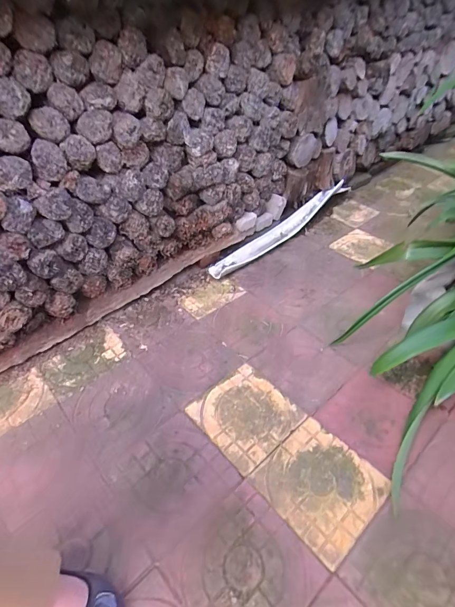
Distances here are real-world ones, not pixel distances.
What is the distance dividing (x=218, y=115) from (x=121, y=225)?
53.1 cm

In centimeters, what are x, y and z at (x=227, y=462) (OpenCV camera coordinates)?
(-0.1, 39.7, 86.5)

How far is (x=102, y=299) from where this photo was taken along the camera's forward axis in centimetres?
123.3

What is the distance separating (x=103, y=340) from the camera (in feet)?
3.815

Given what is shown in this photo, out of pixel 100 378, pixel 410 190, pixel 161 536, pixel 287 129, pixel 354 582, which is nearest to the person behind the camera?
pixel 354 582

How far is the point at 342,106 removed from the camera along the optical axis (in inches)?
69.81

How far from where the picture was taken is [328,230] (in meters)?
1.772

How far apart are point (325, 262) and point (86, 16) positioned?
3.863 ft

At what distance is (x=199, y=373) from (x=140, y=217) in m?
0.570

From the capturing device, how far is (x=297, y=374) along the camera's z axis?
3.495 feet

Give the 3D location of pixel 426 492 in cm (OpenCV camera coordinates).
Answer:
(45.6, 43.4, 79.5)

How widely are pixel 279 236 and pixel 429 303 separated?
2.575 ft

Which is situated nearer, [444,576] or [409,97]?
[444,576]

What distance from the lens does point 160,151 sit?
3.989 ft

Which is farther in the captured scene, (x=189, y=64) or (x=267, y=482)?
(x=189, y=64)

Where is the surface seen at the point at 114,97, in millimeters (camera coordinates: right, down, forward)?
(-330, -602, 1014)

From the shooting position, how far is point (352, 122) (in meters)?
1.872

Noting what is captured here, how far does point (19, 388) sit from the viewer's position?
1.017m

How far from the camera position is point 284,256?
1582mm

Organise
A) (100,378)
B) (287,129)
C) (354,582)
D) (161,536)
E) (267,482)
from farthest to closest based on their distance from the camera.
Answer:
(287,129), (100,378), (267,482), (161,536), (354,582)

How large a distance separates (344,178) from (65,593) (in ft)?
6.674

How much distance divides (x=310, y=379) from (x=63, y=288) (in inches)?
32.49

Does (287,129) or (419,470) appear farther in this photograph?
(287,129)
